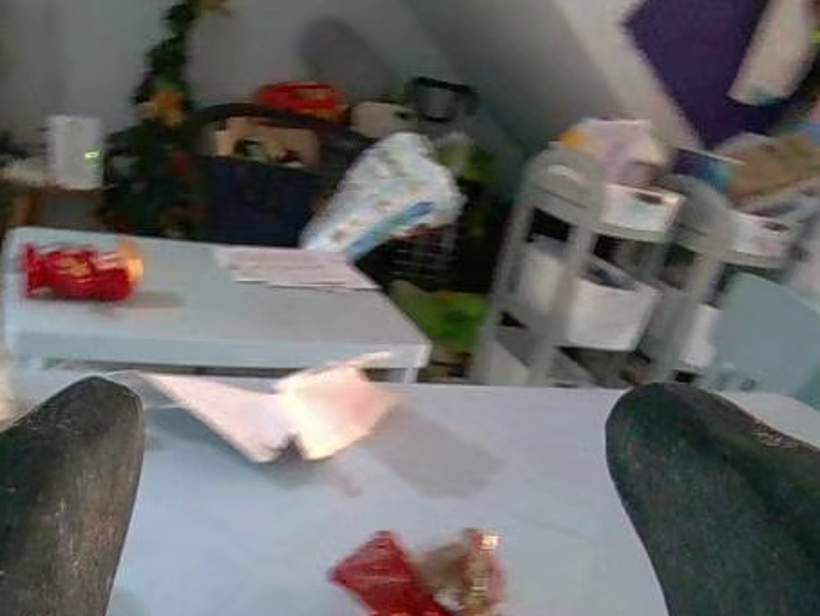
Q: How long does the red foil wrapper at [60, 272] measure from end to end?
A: close to 17.4 centimetres
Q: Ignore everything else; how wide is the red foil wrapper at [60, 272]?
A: Close to 8.4 centimetres.
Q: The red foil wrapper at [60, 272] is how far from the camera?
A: Somewhere near 111.5 centimetres.
